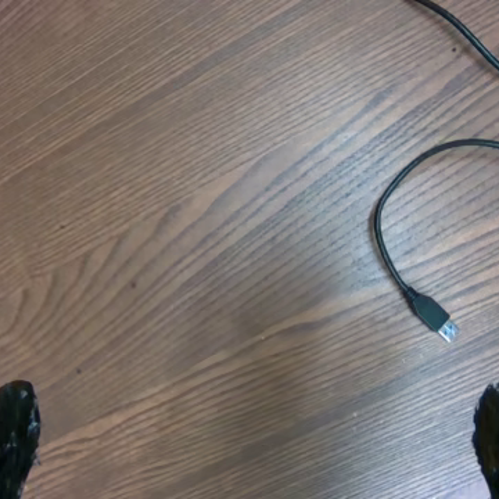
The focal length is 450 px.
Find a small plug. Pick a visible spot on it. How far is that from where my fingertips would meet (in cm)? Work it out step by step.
Where the fingertips would meet: at (258, 410), depth ≈ 9.5 cm
Small plug: at (430, 311), depth ≈ 32.5 cm
Ahead = object depth − fingertip depth = 32.5 − 9.5 = 23.0 cm
Right of the fingertips ≈ 12.2 cm
Down from the fingertips ≈ 1.0 cm
Straight-line distance = √(ahead² + right² + down²) = √(23.0² + 12.2² + 1.0²) = 26.1 cm
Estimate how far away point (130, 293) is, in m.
0.36
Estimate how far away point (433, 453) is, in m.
0.33
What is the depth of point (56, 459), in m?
0.36
